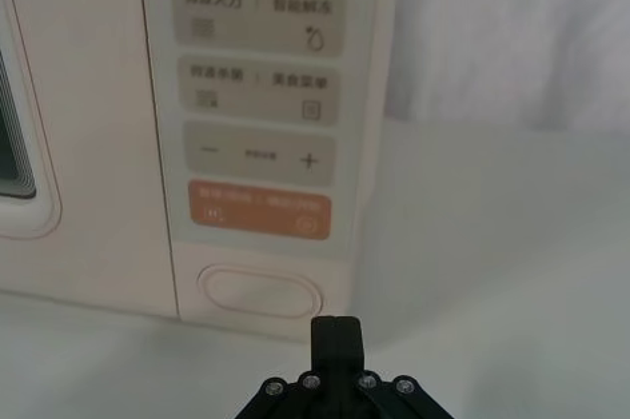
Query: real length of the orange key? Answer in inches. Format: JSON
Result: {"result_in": 2.4}
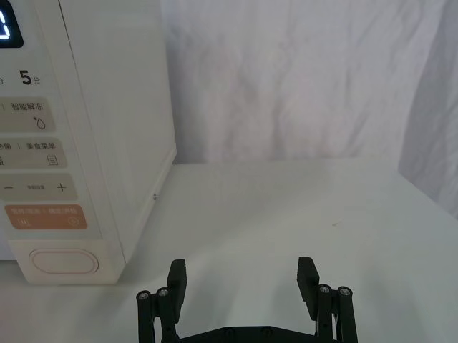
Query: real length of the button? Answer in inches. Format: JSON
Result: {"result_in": 2.2}
